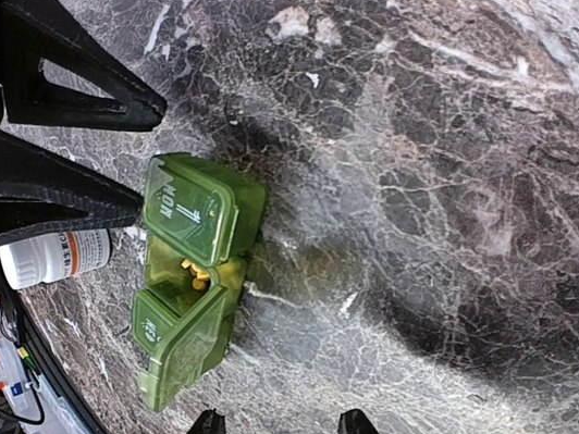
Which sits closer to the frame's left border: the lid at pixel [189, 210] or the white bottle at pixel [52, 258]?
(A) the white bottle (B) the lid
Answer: (A) the white bottle
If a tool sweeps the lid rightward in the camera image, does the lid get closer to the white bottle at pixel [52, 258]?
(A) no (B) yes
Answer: (A) no
